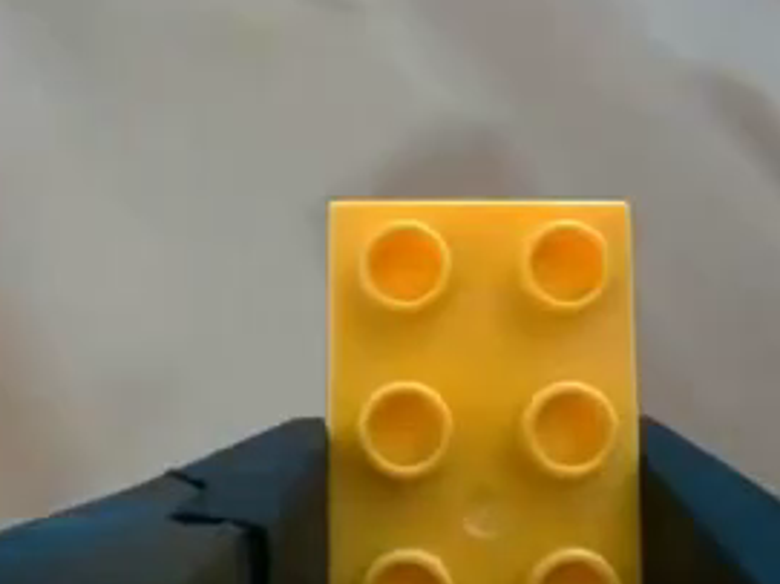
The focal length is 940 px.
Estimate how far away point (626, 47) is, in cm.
21.1
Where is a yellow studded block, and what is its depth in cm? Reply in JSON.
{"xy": [482, 409], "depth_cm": 9.5}
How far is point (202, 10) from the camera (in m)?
0.246
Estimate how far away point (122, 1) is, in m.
0.253
